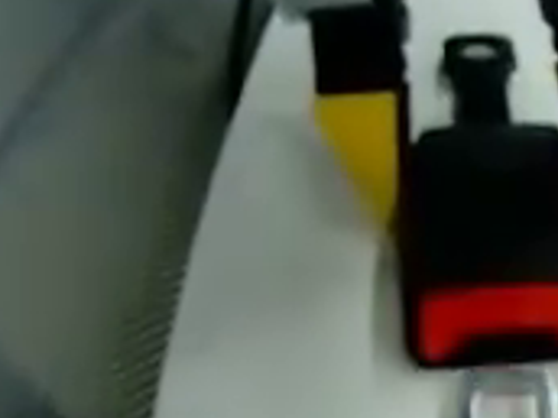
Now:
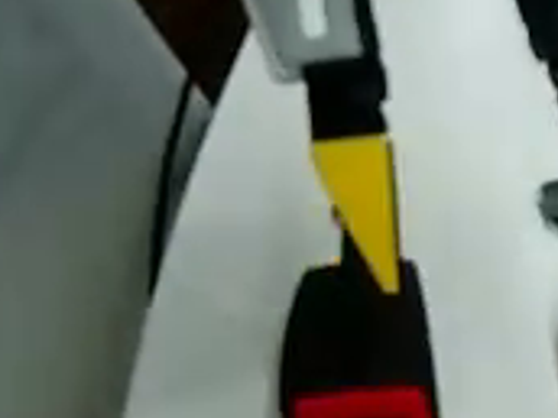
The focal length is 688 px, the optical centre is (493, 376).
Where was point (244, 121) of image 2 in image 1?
hidden
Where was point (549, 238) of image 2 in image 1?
out of view
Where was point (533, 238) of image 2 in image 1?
out of view
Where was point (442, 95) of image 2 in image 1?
out of view
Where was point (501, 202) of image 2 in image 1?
out of view
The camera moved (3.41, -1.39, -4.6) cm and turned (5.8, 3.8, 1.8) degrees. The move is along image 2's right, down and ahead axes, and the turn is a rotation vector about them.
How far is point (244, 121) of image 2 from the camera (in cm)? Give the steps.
In image 1: hidden, so can't triangulate
Depth ≈ 35.9 cm
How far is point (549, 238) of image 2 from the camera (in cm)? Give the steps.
In image 1: out of view, so can't triangulate
Depth ≈ 29.4 cm
